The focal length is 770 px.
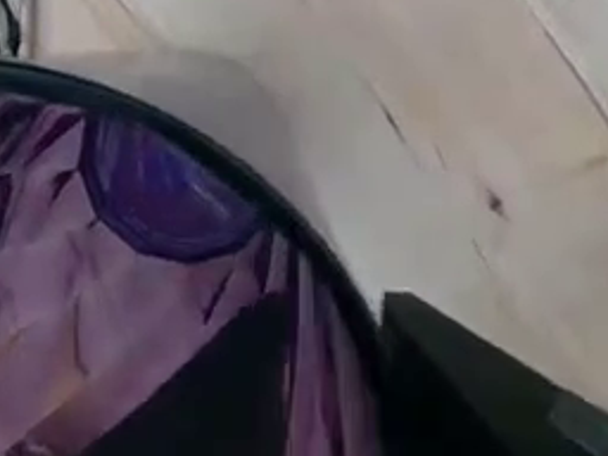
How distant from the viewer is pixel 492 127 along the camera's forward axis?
0.231 meters

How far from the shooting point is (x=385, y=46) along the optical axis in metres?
0.223

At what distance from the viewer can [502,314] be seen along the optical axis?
9.82 inches

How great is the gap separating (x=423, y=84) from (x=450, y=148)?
21 millimetres

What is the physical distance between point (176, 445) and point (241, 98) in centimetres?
17.3

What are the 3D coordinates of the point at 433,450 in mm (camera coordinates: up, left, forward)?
(-24, -14, 86)

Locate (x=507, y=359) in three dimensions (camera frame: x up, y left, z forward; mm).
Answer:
(-14, -21, 84)

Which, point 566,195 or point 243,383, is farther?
point 566,195

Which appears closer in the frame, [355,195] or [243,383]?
[243,383]

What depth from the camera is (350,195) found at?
23.7cm

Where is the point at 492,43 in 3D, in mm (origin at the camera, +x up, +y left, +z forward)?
(53, -54, 223)

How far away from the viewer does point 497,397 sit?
2.95 inches

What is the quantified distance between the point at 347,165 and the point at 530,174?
55 millimetres

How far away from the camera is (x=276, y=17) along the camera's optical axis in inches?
8.65

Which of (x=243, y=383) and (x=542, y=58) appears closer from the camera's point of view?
(x=243, y=383)

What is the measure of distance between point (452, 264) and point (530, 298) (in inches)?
1.07

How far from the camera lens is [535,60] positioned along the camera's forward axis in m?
0.225

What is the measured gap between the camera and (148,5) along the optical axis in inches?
8.57

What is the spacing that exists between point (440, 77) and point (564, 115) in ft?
0.125

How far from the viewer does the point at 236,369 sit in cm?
7.9

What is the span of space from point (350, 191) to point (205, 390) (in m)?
0.166
